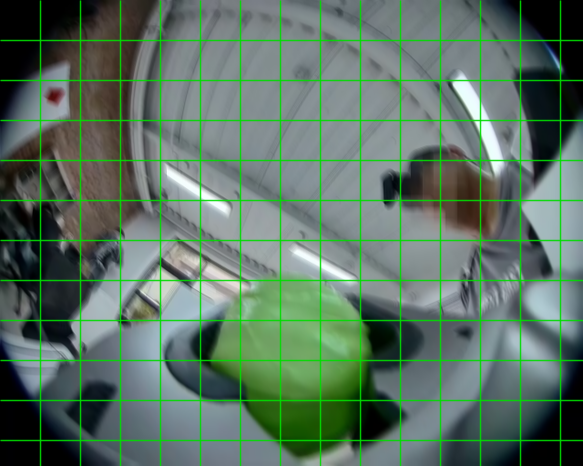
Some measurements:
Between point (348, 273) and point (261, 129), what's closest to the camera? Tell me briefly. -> Closer: point (261, 129)
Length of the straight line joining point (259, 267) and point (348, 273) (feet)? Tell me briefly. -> Around 6.5 ft, point to point.
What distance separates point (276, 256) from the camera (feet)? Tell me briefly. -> Close to 9.0 ft.
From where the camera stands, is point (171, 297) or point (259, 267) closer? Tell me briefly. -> Should be point (171, 297).
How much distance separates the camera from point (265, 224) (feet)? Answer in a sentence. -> The depth is 7.3 ft.
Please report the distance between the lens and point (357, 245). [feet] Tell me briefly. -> Looks like 6.8 ft.
